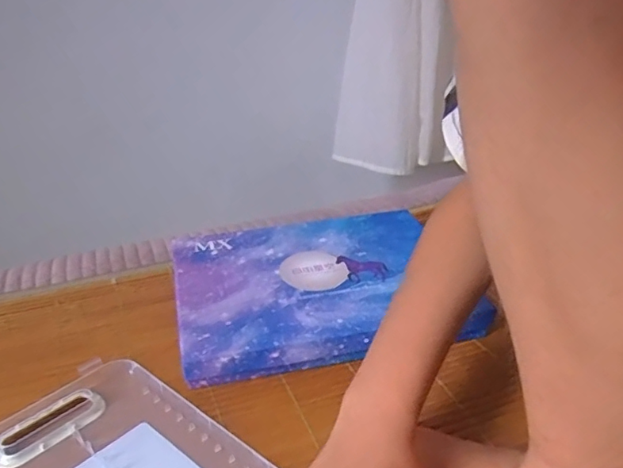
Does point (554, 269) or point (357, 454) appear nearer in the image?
point (554, 269)

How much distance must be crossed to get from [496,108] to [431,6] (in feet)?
2.85

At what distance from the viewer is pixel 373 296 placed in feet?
1.51

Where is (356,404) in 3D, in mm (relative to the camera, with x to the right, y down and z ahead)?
(25, 99, 289)

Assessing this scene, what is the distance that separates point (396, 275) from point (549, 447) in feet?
0.85

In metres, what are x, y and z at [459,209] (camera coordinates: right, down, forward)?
(0.093, -0.014, 0.334)

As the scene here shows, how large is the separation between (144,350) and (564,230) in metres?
0.39

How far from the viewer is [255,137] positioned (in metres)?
1.05

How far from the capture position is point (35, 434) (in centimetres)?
34.7

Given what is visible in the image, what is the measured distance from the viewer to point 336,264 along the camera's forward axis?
0.51 m

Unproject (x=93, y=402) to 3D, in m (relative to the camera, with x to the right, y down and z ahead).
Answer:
(-0.172, 0.133, 0.383)

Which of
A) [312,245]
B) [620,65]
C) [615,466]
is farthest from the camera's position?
[312,245]

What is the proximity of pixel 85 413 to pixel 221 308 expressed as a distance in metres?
0.14

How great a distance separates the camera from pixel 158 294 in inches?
20.42

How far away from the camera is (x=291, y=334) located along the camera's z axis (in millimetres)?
416

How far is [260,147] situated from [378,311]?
69.6cm

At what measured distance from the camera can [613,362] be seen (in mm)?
166

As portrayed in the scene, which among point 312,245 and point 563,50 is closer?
point 563,50

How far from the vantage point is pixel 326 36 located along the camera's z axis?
1.09 m

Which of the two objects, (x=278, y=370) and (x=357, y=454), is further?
(x=278, y=370)

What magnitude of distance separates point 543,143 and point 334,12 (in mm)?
1013

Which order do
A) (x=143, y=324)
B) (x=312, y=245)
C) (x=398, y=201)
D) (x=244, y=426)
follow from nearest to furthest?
1. (x=244, y=426)
2. (x=143, y=324)
3. (x=312, y=245)
4. (x=398, y=201)

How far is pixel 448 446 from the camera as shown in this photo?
319 mm
